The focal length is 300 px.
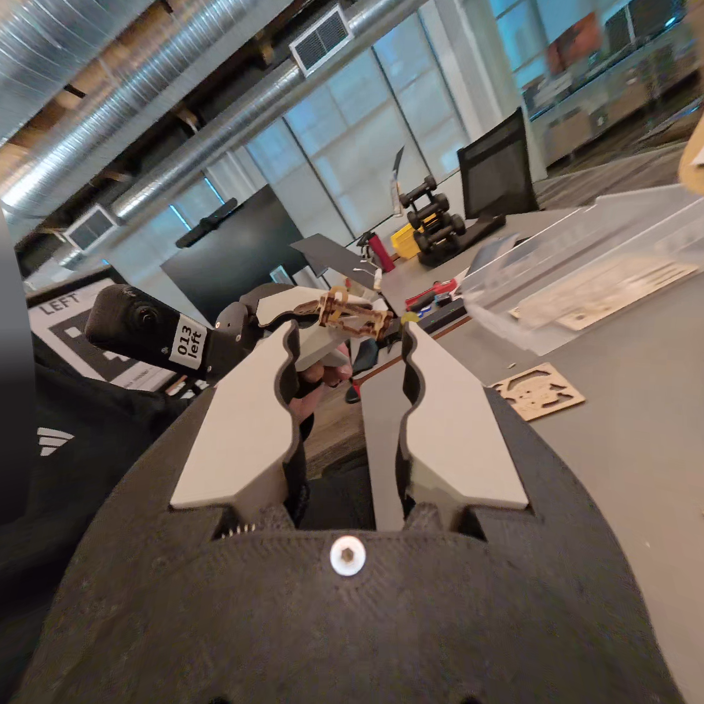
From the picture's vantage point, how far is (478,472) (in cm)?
6.7

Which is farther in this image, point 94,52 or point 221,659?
point 94,52

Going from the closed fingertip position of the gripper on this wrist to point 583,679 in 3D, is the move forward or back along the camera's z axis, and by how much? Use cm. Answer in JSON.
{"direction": "back", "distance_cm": 11.4}

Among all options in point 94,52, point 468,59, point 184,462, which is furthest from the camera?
point 468,59

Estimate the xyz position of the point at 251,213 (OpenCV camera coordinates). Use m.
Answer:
(-1.175, -1.620, 3.447)

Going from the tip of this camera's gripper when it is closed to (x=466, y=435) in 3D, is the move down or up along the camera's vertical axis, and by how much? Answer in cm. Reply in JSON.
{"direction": "down", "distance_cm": 3.6}

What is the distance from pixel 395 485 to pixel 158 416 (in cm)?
32.5

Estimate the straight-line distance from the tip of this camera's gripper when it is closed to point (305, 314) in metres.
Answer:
0.06

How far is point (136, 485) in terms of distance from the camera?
0.209ft

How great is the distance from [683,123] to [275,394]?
14.508ft

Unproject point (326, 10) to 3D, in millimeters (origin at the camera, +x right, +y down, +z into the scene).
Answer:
(-310, -4094, 3545)

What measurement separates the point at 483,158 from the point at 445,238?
28.04 inches

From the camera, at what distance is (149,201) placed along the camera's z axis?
4.03 meters

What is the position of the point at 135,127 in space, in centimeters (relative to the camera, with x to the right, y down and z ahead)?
(-199.8, -207.3, 272.6)

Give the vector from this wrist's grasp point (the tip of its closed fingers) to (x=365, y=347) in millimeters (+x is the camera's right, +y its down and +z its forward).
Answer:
(38, 1, 699)

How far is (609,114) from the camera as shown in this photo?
3917 mm

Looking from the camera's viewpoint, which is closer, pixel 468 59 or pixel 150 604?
pixel 150 604

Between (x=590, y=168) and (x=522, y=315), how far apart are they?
15.083 feet

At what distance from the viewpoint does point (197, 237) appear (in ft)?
11.44

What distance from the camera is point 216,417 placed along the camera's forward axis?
80 mm

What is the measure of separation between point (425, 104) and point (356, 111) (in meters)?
1.02

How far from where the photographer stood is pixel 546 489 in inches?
2.52

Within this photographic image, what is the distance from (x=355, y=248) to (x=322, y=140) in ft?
5.27

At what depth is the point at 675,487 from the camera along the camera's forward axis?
234 millimetres

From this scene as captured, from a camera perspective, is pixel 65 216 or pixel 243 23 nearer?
pixel 243 23

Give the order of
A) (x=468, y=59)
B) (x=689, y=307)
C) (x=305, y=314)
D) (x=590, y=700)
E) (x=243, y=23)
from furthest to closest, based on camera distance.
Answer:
(x=468, y=59) → (x=243, y=23) → (x=689, y=307) → (x=305, y=314) → (x=590, y=700)

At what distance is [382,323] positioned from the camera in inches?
6.31
